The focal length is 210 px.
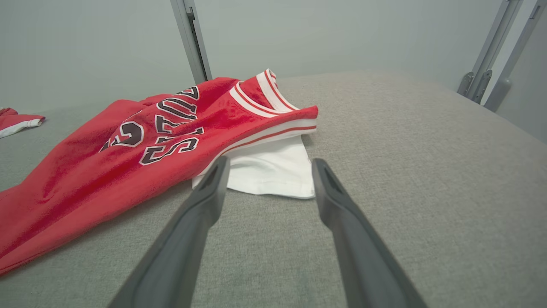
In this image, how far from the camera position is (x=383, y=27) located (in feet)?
2.228

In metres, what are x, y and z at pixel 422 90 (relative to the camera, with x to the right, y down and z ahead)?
(0.269, -0.110, 0.368)

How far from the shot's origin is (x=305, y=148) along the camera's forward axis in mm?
251

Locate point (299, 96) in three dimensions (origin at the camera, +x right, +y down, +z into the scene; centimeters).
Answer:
(4.9, -9.5, 36.7)

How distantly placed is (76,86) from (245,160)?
2.833ft

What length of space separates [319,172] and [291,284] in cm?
10.4

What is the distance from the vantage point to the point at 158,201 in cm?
20.8

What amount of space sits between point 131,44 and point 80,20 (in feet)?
0.507

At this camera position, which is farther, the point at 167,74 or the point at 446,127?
the point at 167,74

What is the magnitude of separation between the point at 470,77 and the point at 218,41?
0.943m

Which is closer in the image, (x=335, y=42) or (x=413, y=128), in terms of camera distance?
(x=413, y=128)

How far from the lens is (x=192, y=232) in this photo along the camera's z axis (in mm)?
68

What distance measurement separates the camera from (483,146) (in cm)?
24.0

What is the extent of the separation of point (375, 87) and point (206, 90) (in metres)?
0.301

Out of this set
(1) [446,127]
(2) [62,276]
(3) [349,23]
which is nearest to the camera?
(2) [62,276]

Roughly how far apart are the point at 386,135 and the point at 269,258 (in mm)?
207

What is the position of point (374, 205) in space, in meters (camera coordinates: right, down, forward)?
(0.095, 0.050, 0.193)

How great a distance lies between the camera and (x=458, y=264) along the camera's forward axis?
5.89 inches

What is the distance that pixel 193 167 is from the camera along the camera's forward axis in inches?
8.58

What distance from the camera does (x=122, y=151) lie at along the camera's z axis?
23.8 cm

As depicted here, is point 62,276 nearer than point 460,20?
Yes

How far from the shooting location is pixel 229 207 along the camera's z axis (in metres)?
0.198

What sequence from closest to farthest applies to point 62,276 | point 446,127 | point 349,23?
point 62,276 → point 446,127 → point 349,23
